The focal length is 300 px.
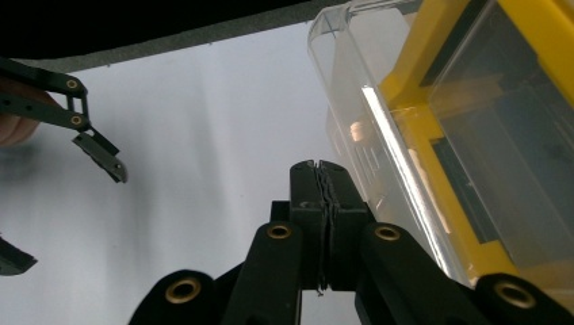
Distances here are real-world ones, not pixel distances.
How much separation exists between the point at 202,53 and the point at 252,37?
2.61 inches

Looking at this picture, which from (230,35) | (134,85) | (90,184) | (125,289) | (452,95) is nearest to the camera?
(452,95)

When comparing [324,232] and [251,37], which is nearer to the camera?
[324,232]

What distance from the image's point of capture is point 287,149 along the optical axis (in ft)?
1.020

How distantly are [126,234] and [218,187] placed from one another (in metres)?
0.097

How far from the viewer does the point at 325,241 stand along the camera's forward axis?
0.082 metres

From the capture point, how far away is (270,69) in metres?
0.354

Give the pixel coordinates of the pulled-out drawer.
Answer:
(364, 115)

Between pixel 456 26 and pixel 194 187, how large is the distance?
0.253 m

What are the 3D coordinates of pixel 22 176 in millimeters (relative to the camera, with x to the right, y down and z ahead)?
(-278, 15, 307)

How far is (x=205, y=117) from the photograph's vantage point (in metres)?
0.330

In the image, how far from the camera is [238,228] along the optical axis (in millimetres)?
279

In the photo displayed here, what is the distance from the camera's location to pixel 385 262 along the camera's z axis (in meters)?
0.062

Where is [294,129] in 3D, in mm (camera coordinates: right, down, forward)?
(8, -36, 321)

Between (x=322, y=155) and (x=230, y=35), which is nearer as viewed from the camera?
(x=322, y=155)

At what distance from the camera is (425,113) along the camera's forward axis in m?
0.185

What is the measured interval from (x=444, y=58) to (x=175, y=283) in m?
0.162

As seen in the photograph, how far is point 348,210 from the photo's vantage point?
0.078 m
